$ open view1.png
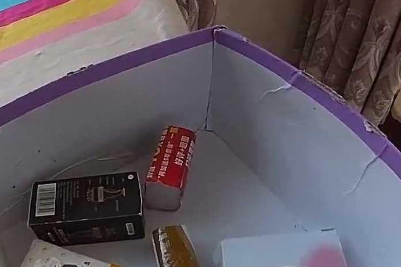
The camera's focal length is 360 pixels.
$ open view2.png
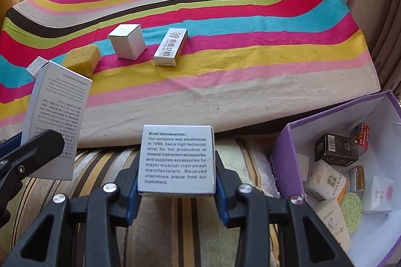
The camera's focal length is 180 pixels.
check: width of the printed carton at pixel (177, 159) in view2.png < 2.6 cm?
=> no
